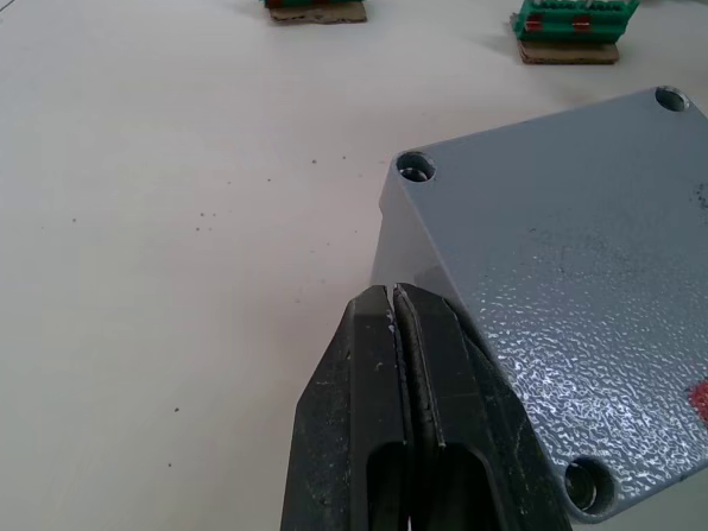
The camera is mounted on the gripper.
Q1. how far between the spot at x=576, y=517 and the spot at x=4, y=71
Give it in millimeters. Leave out the unit.
A1. 216

Q2. depth of the spot at x=236, y=219
Give it in millimeters. Leave out the unit.
A2. 146

Q3. I'm wondering how far the spot at x=484, y=44 is from the spot at x=575, y=70. Give it in millimeters. Leave out the unit.
A3. 40

Q4. Which is nearer to us in this shot, the spot at x=484, y=44 or the spot at x=576, y=517?
A4. spot at x=576, y=517

Q5. Find the depth of the spot at x=4, y=71. Give it in millimeters. Leave out the unit.
A5. 167

Q6. Pick the nearer of the spot at x=575, y=70 and the spot at x=535, y=296.
A6. spot at x=535, y=296

Q7. Judge whether the spot at x=551, y=378 lies more than 200mm away from the camera.
A7. no

